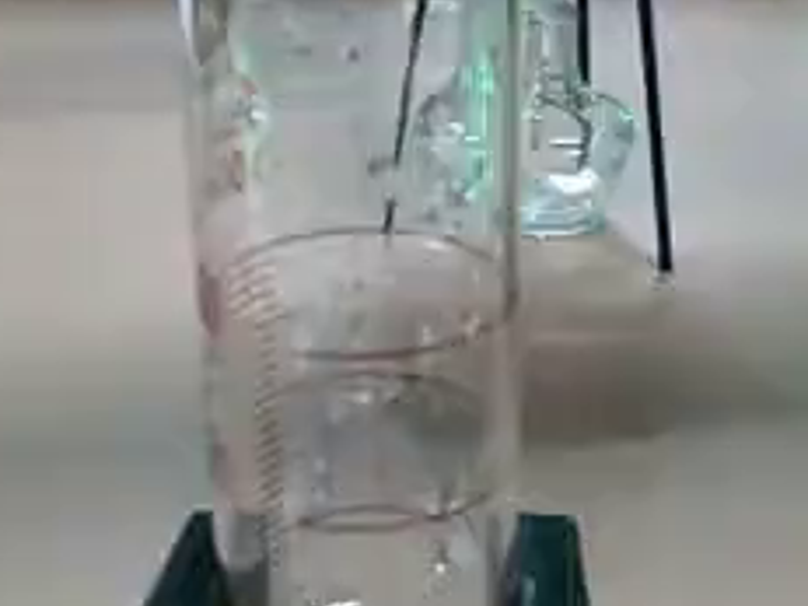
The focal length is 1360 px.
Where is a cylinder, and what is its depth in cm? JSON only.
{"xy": [355, 176], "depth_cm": 11.9}
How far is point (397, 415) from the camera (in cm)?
12.5
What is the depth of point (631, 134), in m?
0.63
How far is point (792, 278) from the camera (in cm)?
56.9
